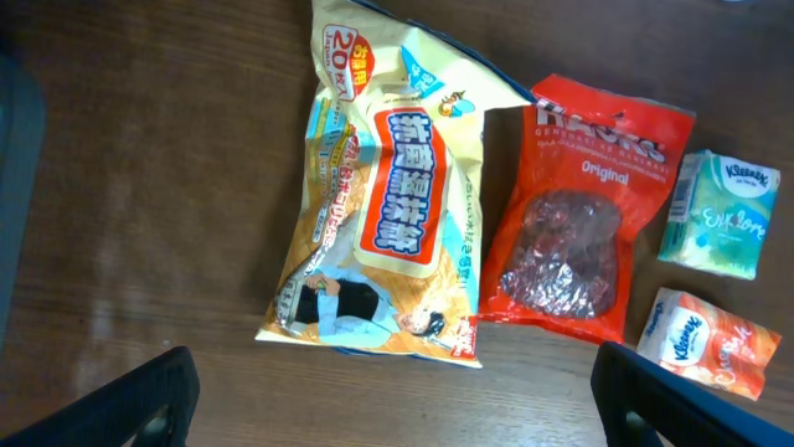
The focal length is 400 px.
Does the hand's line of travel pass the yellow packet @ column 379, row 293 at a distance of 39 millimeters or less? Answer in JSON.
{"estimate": false}
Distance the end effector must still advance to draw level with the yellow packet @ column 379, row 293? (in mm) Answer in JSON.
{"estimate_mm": 115}
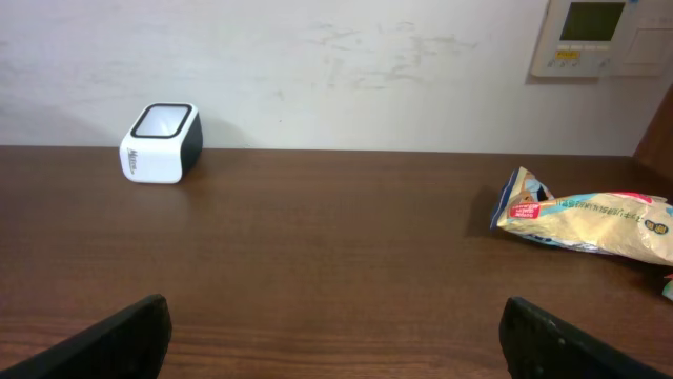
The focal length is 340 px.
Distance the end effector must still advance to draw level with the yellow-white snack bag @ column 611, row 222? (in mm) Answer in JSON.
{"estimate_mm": 236}
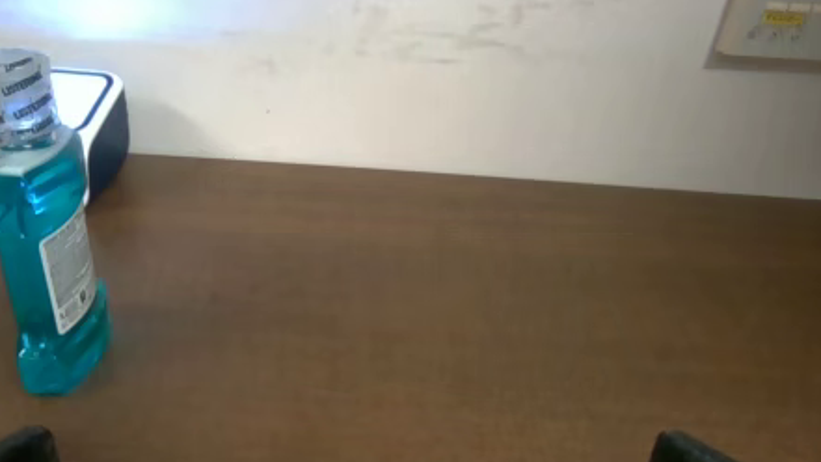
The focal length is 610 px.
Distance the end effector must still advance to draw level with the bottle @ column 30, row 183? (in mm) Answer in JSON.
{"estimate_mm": 185}
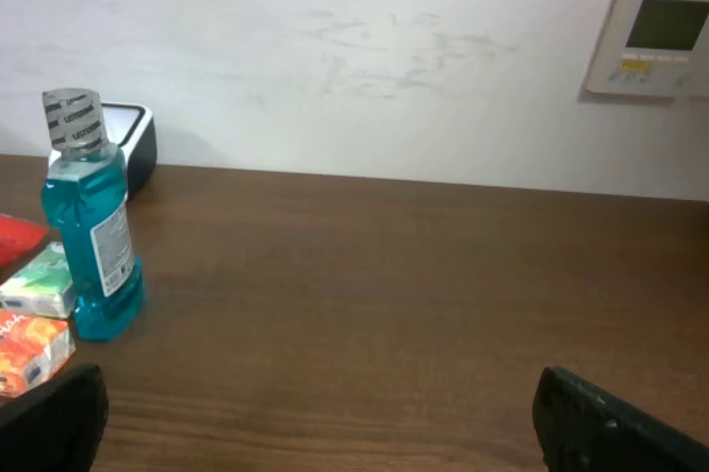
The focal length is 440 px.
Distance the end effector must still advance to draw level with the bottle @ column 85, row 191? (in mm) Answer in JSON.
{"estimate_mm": 184}
